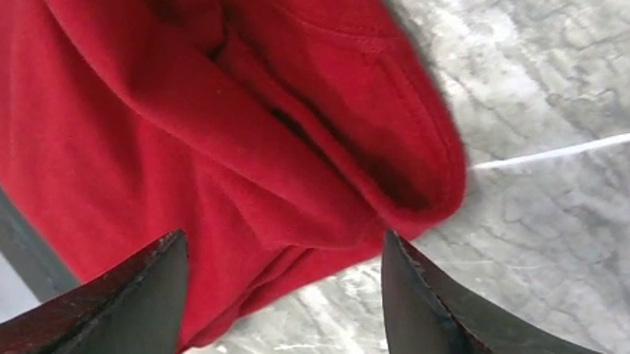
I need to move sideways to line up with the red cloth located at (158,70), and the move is 0.04 meters left.
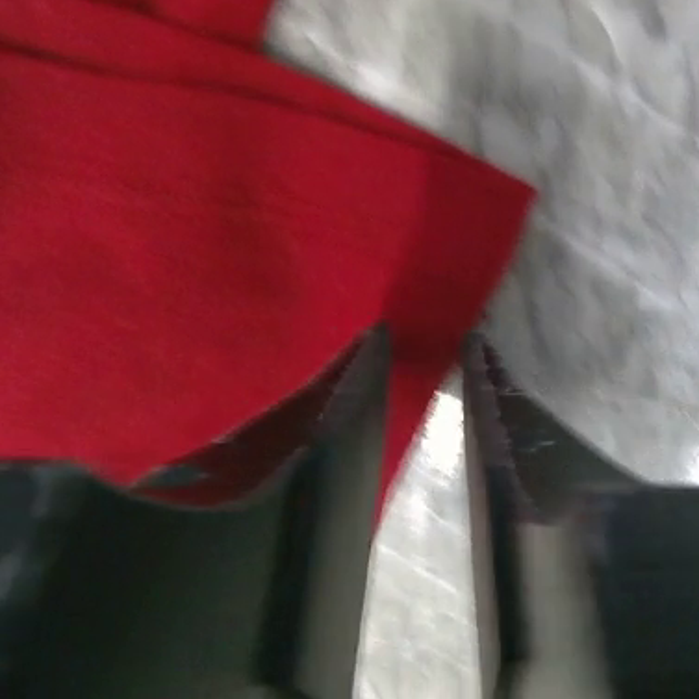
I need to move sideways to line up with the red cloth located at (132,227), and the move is 0.06 meters left.
